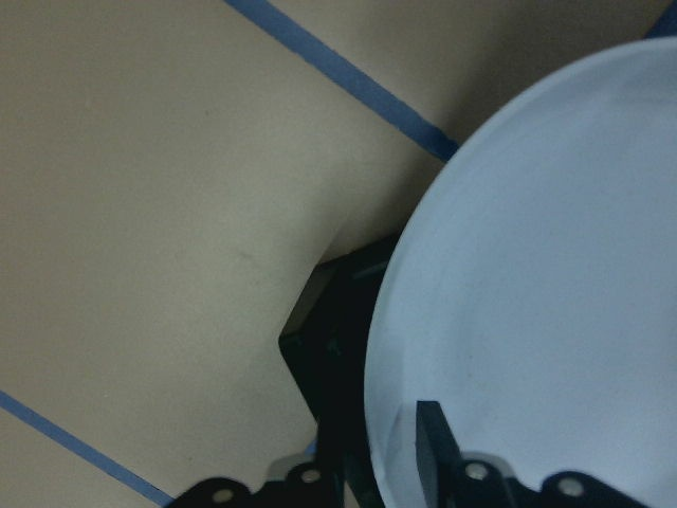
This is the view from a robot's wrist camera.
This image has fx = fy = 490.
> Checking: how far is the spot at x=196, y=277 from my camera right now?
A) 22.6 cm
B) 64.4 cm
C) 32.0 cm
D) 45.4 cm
A
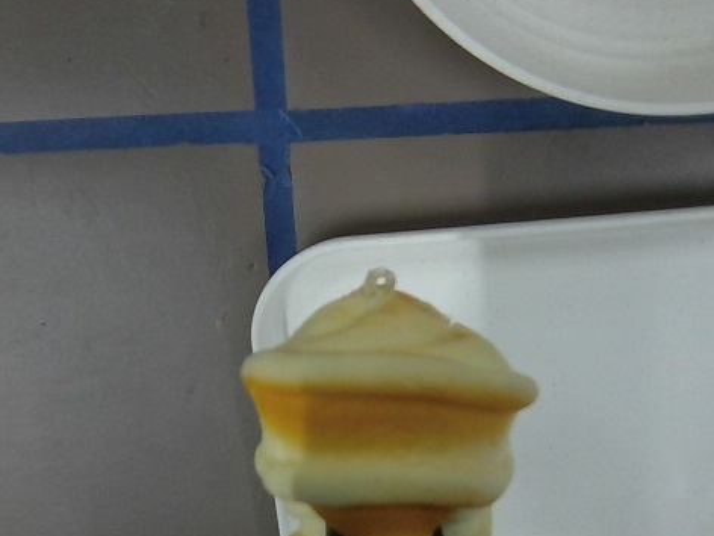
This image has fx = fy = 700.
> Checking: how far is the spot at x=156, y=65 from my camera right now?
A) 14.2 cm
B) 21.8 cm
B
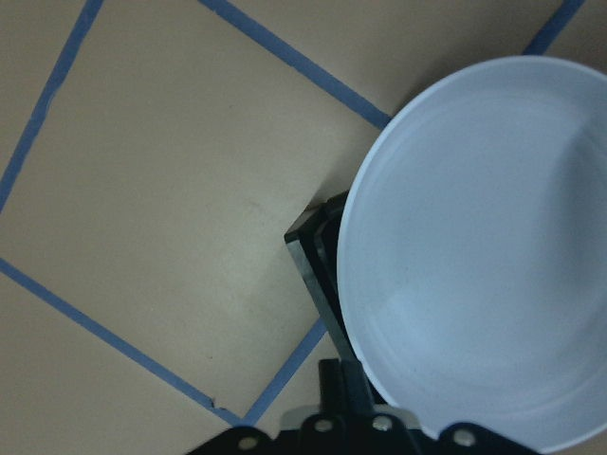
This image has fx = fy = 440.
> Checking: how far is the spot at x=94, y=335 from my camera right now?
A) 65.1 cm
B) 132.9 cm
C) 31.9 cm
C
